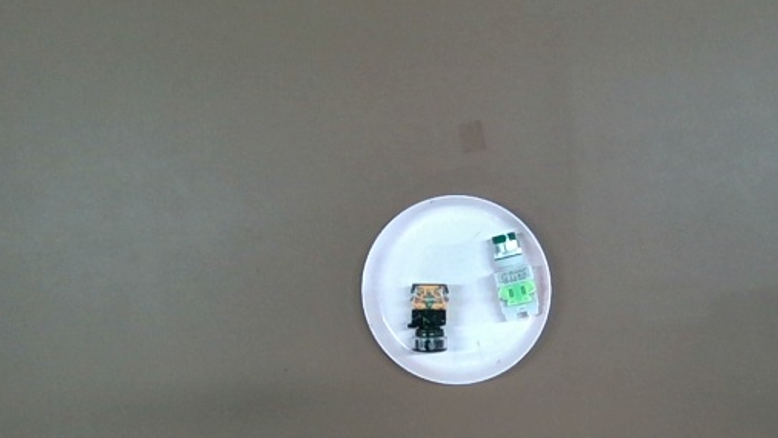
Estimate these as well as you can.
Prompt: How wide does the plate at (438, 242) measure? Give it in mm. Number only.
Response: 186

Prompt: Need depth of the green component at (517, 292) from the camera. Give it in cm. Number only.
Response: 56.7

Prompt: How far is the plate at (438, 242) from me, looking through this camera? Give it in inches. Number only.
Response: 23.4

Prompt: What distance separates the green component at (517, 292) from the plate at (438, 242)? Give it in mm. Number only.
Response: 95

